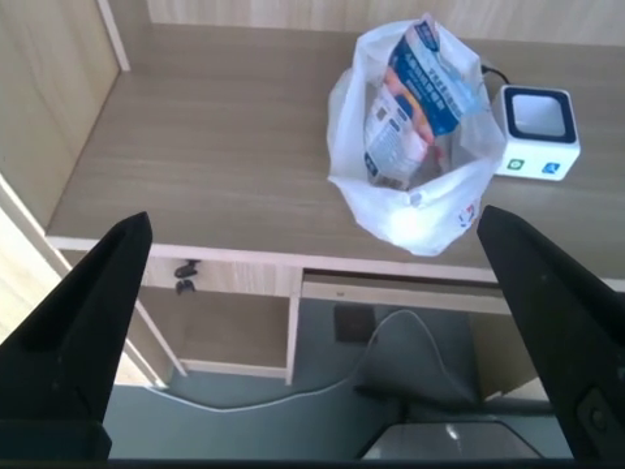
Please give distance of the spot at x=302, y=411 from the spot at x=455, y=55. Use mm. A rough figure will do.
821

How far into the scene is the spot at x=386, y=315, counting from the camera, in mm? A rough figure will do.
1199

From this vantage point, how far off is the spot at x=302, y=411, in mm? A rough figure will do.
1039

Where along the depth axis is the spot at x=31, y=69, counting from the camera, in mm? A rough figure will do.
439

